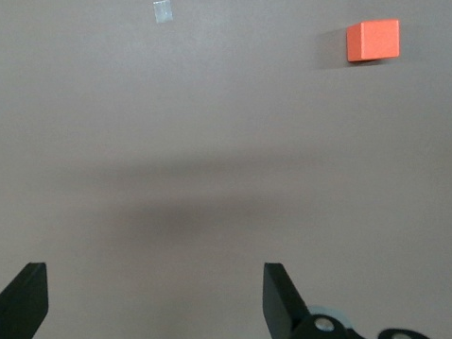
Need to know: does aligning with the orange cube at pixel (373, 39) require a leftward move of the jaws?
No

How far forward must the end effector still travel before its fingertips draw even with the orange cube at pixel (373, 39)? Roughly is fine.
32 cm

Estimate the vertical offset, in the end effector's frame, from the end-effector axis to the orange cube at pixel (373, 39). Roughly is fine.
16 cm up

